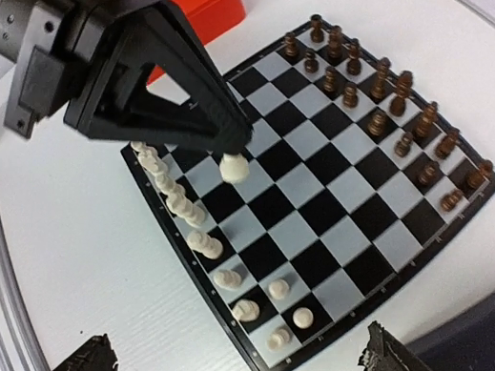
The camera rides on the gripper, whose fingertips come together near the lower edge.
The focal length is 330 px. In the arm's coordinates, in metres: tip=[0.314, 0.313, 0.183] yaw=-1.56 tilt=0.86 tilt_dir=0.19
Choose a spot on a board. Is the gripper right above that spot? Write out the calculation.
Board: at (332, 215)
Where the gripper would land: (281, 329)
Error right in the image ≈ 0.048 m
Error up in the image ≈ 0.092 m
Image right, in the arm's axes = (cos(yaw), sin(yaw)) = (cos(-1.56), sin(-1.56)) = (0.011, -1.000)
Image up, in the arm's axes = (-sin(yaw), cos(yaw)) = (1.000, 0.011)
Move = error right × image right + error up × image up = 0.048 × (0.011, -1.000) + 0.092 × (1.000, 0.011) = (0.093, -0.047) m
Goal = tip + move = (0.314, 0.313) + (0.093, -0.047) = (0.407, 0.266) m
Distance to move = √(0.093² + (-0.047)²) = 0.104 m
Lined up (within 0.02 m)? 0.104 ≥ 0.02, so no
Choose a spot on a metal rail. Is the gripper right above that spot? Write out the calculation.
Metal rail: at (18, 364)
Where the gripper would land: (281, 329)
Error right in the image ≈ -0.306 m
Error up in the image ≈ -0.066 m
Image right, in the arm's axes = (cos(yaw), sin(yaw)) = (cos(-1.56), sin(-1.56)) = (0.011, -1.000)
Image up, in the arm's axes = (-sin(yaw), cos(yaw)) = (1.000, 0.011)
Move = error right × image right + error up × image up = -0.306 × (0.011, -1.000) + (-0.066) × (1.000, 0.011) = (-0.069, 0.305) m
Goal = tip + move = (0.314, 0.313) + (-0.069, 0.305) = (0.245, 0.618) m
Distance to move = √((-0.069)² + 0.305²) = 0.313 m
Lined up (within 0.02 m)? 0.313 ≥ 0.02, so no
